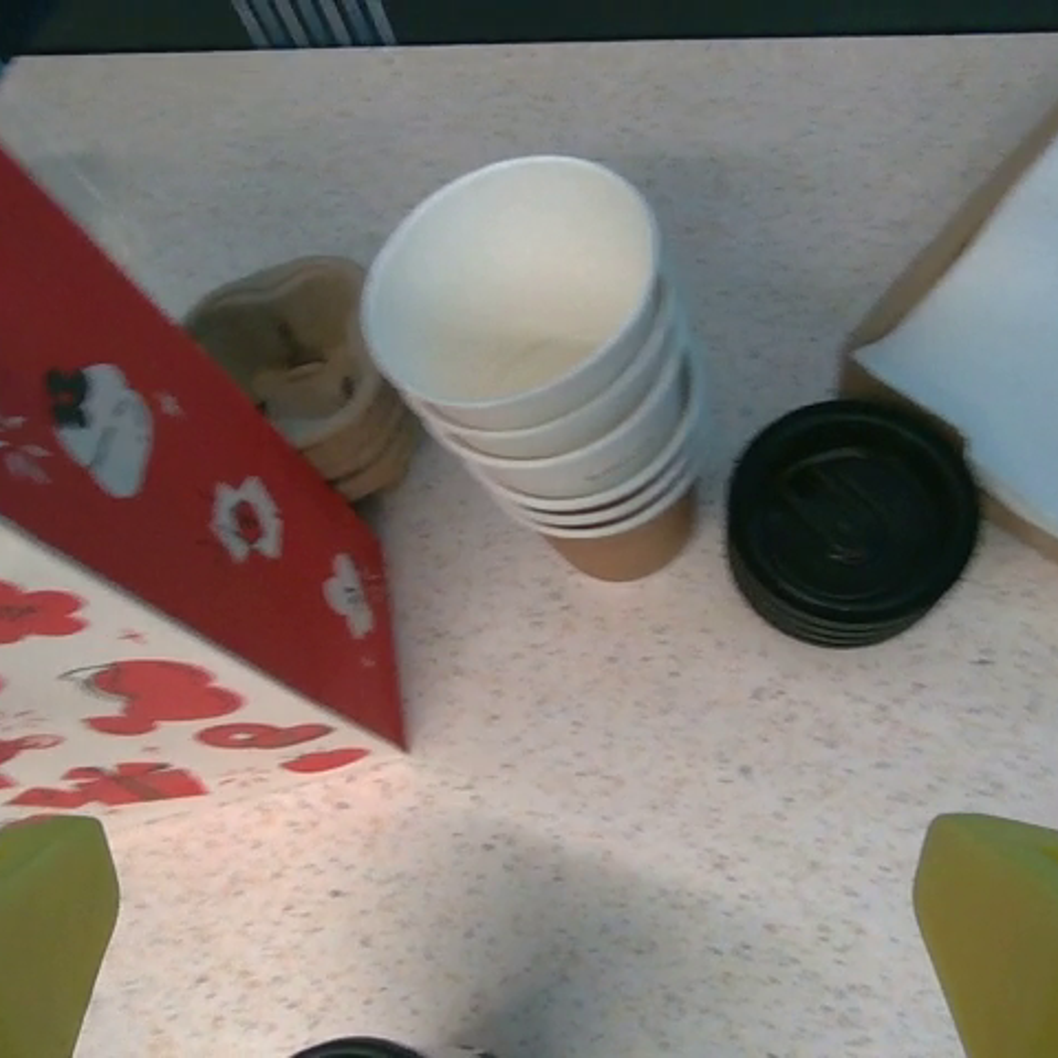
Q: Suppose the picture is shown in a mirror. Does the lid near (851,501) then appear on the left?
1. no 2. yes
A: 2
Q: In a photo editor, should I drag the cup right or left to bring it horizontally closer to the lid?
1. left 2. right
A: 2
